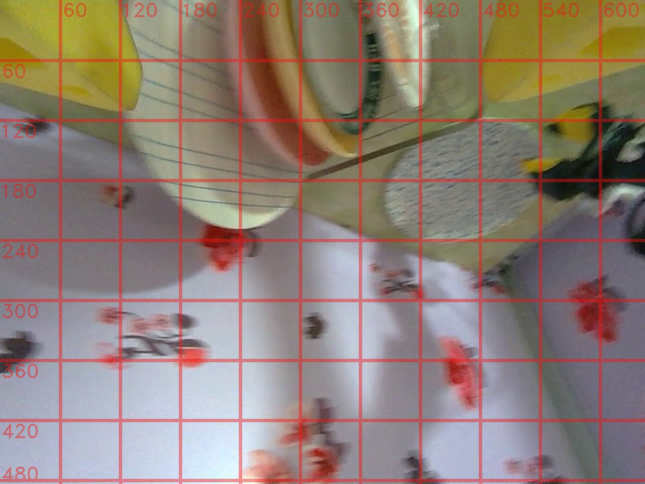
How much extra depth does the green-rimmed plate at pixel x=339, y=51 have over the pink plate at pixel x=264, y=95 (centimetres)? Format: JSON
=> {"estimate_cm": 7.2}
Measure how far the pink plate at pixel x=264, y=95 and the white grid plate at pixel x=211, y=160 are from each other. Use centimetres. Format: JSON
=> {"estimate_cm": 8.8}
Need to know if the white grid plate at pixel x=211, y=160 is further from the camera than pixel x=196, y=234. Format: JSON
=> {"estimate": false}
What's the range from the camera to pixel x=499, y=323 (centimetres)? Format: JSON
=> {"estimate_cm": 75.5}
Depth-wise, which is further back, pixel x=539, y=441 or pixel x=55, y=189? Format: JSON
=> {"estimate": "pixel x=539, y=441"}
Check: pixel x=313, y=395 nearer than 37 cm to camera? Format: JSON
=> {"estimate": false}
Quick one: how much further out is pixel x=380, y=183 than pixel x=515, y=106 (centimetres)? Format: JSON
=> {"estimate_cm": 9.7}
